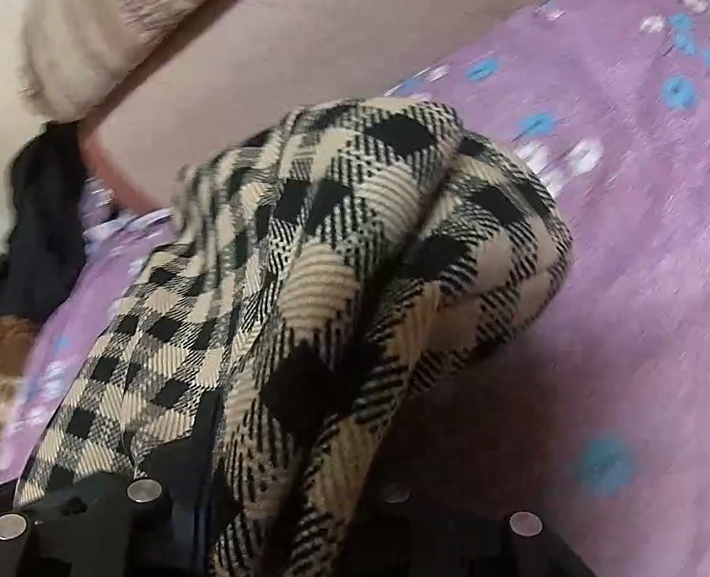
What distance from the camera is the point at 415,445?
197 mm

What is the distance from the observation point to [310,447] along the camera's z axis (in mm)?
75

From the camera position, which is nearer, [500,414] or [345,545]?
[345,545]

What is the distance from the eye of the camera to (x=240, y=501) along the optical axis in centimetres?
7.0

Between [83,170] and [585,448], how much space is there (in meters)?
0.900

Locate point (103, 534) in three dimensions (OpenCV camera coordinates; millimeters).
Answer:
(-41, 43, 60)

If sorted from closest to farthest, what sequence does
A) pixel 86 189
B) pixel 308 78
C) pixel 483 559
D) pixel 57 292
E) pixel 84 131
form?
pixel 483 559, pixel 308 78, pixel 84 131, pixel 57 292, pixel 86 189

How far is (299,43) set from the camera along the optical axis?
1.244 ft

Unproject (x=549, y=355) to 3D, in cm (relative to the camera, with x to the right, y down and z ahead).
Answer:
(8.6, 2.8, 18.1)

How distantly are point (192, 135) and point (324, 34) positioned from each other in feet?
0.667

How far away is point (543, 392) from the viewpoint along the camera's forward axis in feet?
0.573

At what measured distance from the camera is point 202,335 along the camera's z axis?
14.3 centimetres

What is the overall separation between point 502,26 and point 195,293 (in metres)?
0.330

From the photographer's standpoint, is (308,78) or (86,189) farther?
(86,189)

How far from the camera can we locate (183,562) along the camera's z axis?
0.064m

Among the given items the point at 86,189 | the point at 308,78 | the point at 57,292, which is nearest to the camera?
the point at 308,78

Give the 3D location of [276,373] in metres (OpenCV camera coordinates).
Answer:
(-0.013, 0.014, 0.073)

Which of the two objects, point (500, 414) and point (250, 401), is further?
point (500, 414)

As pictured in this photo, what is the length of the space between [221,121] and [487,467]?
0.434m

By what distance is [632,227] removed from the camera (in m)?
0.178

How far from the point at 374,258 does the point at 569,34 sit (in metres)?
0.297

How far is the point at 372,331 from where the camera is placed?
0.082 metres

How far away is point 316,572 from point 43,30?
0.631 metres
